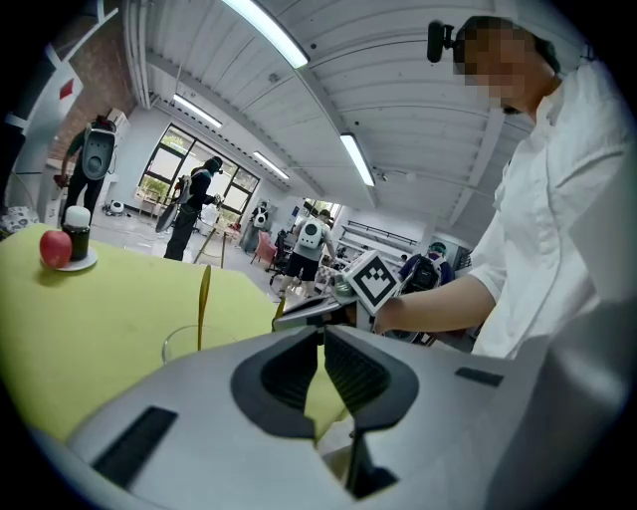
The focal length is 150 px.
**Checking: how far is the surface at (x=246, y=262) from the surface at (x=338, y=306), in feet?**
12.0

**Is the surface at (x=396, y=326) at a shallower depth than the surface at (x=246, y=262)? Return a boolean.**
true

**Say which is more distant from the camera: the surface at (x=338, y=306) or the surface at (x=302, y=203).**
surface at (x=302, y=203)

